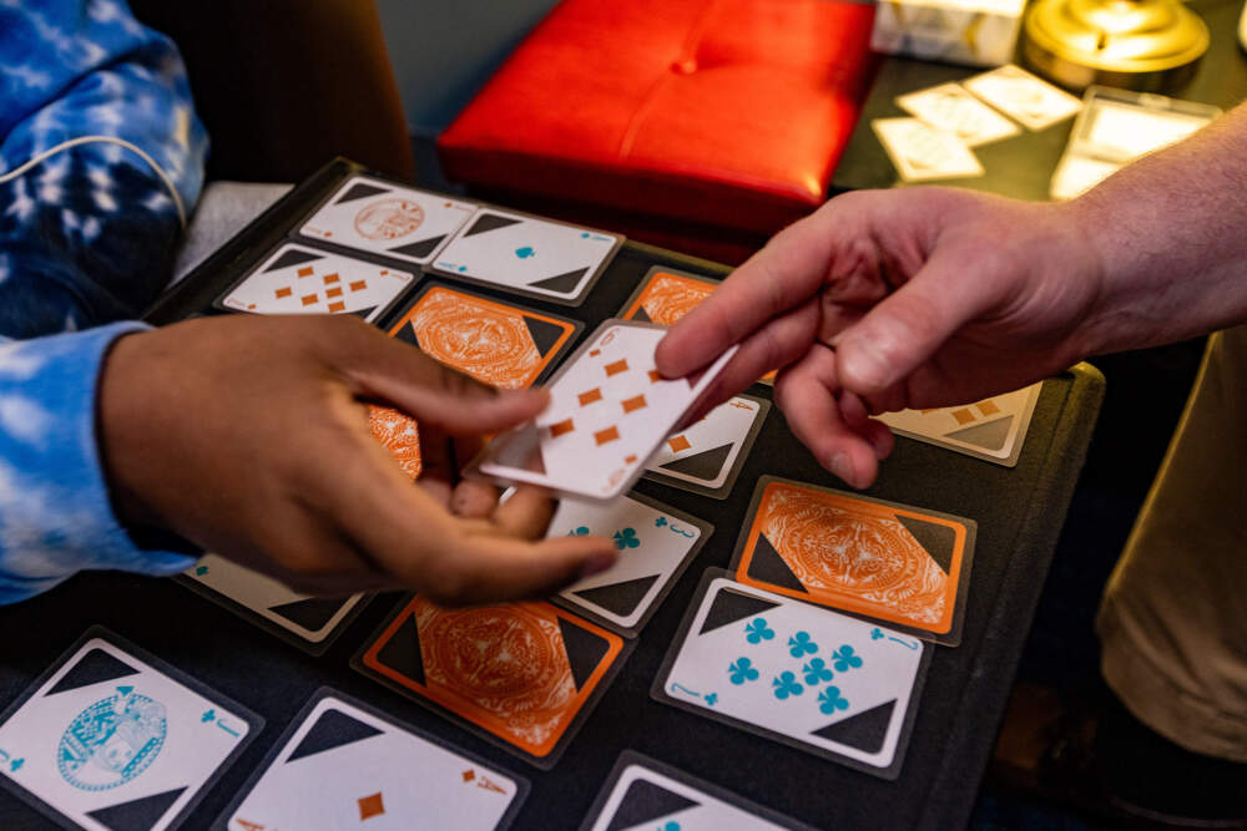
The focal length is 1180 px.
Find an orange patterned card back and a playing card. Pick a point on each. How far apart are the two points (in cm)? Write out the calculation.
Orange patterned card back: pixel (498, 665), depth ≈ 41.7 cm
Playing card: pixel (797, 674), depth ≈ 41.1 cm
Difference in the image plane ≈ 10.4 cm
Depth difference = 41.7 - 41.1 = 0.6 cm
Distance = sqrt(difference in the image plane^2 + depth difference^2) = sqrt(10.4^2 + 0.6^2) = 10.4 cm
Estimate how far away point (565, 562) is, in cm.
35.9
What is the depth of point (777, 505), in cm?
46.1
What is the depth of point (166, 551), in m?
0.395
